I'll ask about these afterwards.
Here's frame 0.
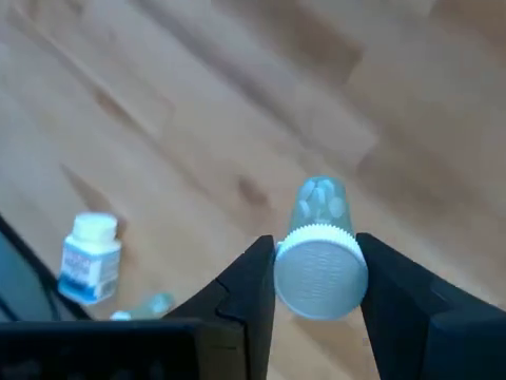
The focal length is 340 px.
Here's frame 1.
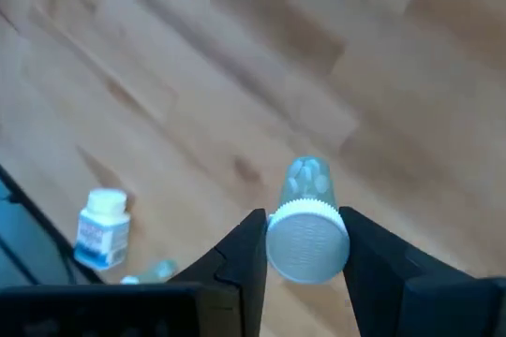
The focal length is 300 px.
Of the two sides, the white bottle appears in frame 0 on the left.
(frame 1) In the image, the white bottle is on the left.
